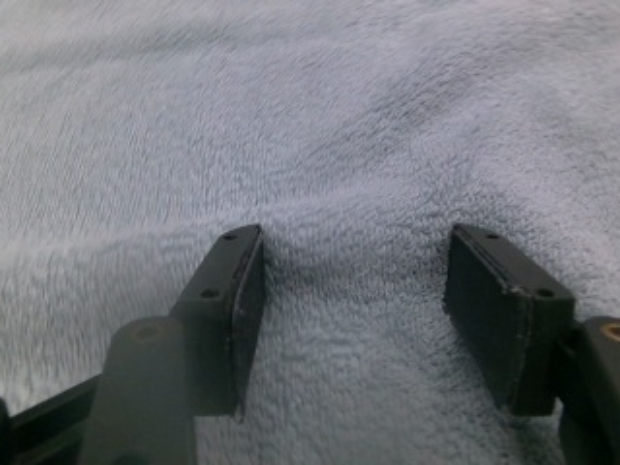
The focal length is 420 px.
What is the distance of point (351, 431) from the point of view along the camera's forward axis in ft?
0.29

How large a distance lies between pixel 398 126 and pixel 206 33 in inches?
3.80

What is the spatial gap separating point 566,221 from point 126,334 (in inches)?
4.14

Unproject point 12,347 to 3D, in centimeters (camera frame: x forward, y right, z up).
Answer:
(11.0, -7.7, -3.0)

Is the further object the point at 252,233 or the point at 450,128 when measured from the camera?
the point at 450,128

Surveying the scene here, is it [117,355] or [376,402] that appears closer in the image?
[117,355]

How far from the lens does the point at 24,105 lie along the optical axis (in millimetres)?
173

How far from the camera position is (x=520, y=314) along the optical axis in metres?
0.07

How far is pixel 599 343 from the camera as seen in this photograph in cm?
6.3

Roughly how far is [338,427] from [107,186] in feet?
0.36

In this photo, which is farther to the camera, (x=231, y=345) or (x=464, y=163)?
(x=464, y=163)

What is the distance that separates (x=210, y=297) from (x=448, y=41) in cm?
14.4

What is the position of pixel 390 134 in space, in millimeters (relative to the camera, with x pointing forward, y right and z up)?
(140, 27, 33)

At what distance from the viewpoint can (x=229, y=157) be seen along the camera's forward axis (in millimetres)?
148

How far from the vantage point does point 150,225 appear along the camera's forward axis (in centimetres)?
13.1

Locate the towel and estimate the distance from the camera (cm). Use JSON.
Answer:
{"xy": [297, 117], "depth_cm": 15.5}

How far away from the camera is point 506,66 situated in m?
0.16

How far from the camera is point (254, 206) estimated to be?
0.13 m
